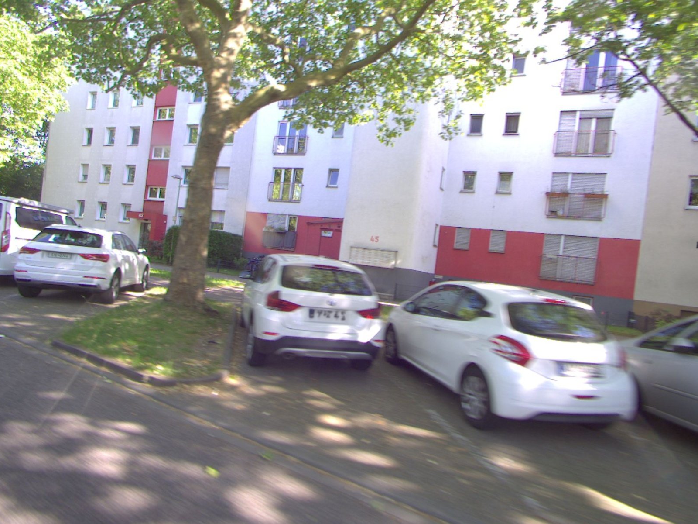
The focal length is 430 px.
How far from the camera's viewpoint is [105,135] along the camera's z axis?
33.1 m

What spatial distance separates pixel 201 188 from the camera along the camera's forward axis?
7935 millimetres

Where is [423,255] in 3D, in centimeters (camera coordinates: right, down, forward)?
(341, -28, 1968)

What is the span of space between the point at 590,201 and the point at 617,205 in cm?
109

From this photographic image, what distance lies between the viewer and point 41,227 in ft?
36.1

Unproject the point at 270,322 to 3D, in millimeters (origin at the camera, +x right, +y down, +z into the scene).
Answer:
(-957, 703, 5211)

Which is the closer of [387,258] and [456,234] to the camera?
[387,258]

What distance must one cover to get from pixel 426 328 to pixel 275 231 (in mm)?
20967

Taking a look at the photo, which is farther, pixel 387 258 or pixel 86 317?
pixel 387 258

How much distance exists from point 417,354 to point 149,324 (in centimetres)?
436

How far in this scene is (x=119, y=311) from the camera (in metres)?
8.02

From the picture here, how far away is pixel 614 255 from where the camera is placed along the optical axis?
18.8m

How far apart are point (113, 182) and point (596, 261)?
105 feet

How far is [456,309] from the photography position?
206 inches

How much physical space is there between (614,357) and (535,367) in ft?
2.89

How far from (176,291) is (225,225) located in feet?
67.1

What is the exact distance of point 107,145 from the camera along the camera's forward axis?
33.3m

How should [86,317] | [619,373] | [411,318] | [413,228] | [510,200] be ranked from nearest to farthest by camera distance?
[619,373] < [411,318] < [86,317] < [413,228] < [510,200]

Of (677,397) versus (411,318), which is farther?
(411,318)

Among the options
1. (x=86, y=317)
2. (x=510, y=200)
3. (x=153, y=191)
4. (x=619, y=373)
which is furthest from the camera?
(x=153, y=191)

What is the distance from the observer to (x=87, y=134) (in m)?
34.3

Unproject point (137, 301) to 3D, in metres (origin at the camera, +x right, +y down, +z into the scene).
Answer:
(-4.80, 0.88, 9.75)

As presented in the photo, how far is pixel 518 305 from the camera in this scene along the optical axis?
4517 mm
